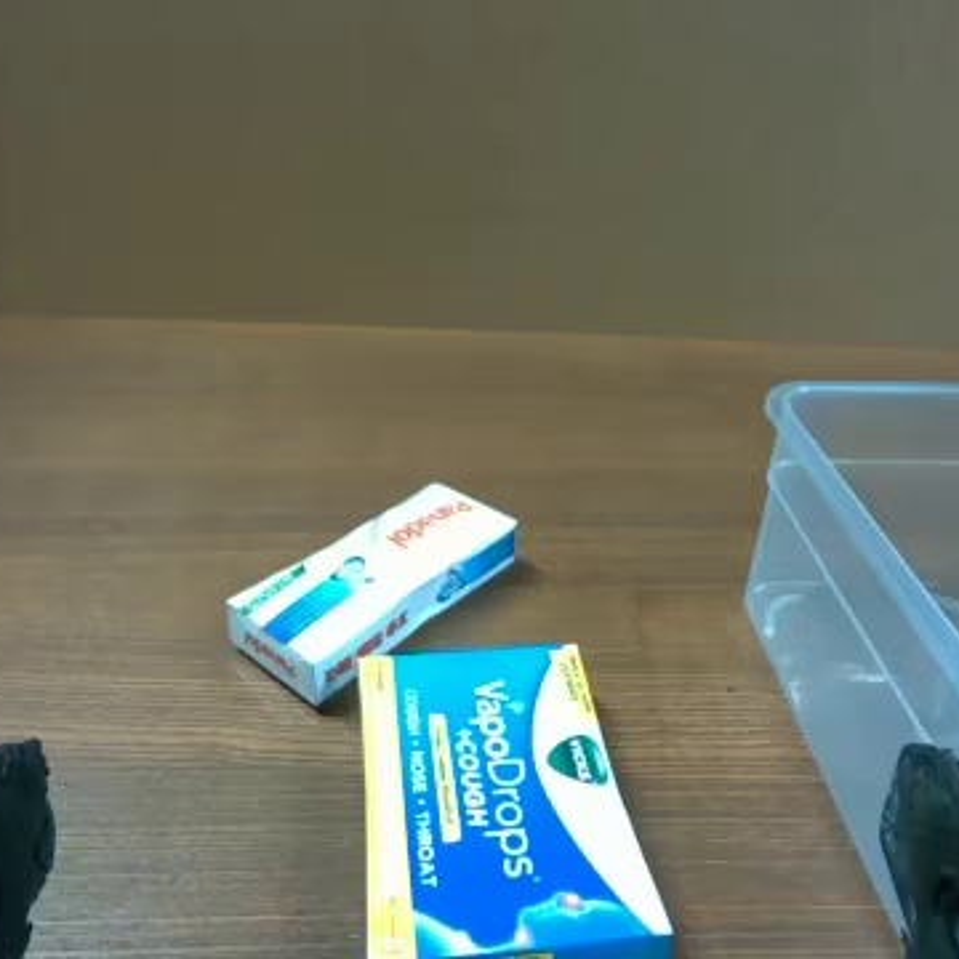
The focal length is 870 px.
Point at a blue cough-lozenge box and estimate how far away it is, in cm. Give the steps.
Position in the image: (504, 856)
Endpoints: (369, 808), (622, 801)
Span in the image = √((622 − 369)² + (808 − 801)²) = 253 px
Actual span ≈ 7.5 cm
Depth = focal length × actual span / span in the image = 870 × 7.5 / 253 = 25.8 cm
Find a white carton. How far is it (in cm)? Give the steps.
Position in the image: (344, 603)
Endpoints: (343, 539), (409, 629)
Span in the image = √((409 − 343)² + (629 − 539)²) = 112 px
Actual span ≈ 4.6 cm
Depth = focal length × actual span / span in the image = 870 × 4.6 / 112 = 35.7 cm
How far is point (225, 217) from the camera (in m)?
0.57
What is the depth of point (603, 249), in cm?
58.9
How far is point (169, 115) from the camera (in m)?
0.54
